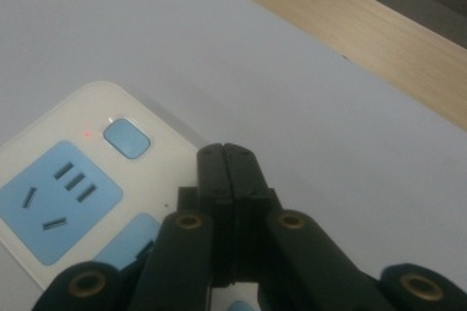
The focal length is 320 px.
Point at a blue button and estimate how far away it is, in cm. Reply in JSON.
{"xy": [126, 136], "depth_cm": 12.3}
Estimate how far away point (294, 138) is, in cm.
16.2
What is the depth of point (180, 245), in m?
0.064
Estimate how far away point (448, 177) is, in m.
0.158
